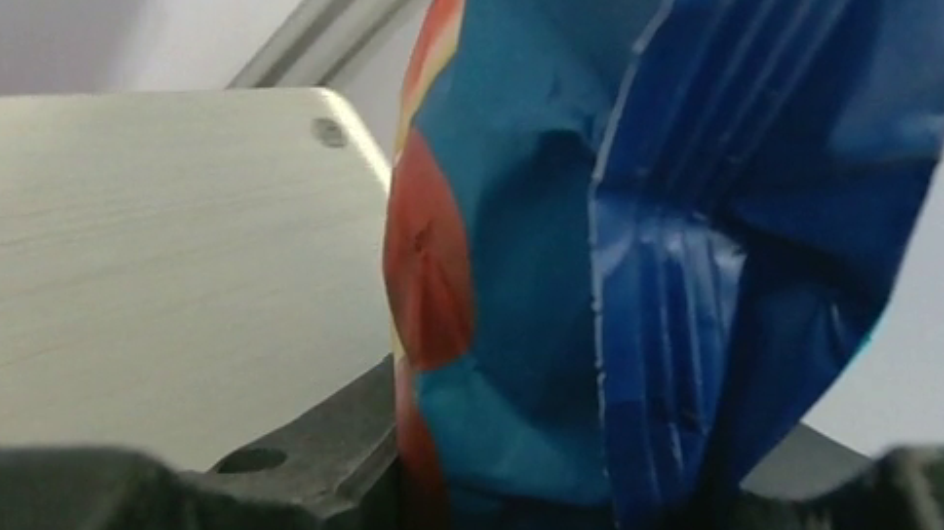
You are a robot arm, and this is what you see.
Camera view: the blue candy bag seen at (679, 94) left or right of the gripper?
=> right
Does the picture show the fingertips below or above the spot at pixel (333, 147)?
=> below
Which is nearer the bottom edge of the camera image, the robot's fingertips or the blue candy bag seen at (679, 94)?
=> the robot's fingertips
